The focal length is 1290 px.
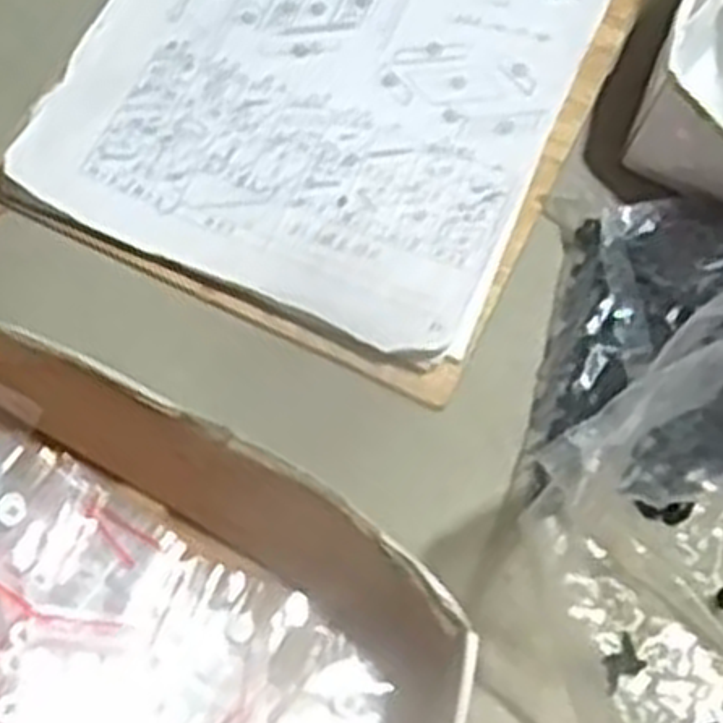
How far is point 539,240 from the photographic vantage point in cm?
55.8

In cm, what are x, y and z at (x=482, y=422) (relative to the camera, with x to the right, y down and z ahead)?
(4.9, 2.4, 52.3)

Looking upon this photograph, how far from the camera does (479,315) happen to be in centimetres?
53.7

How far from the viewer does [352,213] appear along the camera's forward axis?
552 millimetres

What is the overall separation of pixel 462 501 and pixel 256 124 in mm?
190

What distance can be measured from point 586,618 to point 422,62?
256mm

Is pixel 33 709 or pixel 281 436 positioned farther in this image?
pixel 281 436

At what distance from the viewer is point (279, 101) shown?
570mm

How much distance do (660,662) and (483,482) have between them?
0.093m

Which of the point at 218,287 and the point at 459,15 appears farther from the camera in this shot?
the point at 459,15

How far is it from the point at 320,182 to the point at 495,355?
0.352 ft

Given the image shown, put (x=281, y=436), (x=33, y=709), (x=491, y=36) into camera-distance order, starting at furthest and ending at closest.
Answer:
(x=491, y=36) → (x=281, y=436) → (x=33, y=709)

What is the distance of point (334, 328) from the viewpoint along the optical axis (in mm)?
530

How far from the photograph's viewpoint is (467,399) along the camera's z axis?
0.527 metres

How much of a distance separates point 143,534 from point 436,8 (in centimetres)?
28.1

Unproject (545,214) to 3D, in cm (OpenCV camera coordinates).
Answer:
(8.0, -6.4, 56.3)

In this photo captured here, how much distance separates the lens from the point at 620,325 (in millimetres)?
520

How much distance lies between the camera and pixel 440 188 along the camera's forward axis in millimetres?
559

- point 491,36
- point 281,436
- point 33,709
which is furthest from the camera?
point 491,36

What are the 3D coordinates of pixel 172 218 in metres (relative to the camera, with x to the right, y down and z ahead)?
(-0.080, -0.061, 0.541)

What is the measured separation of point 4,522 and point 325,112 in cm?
22.7

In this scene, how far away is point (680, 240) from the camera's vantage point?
1.772 feet
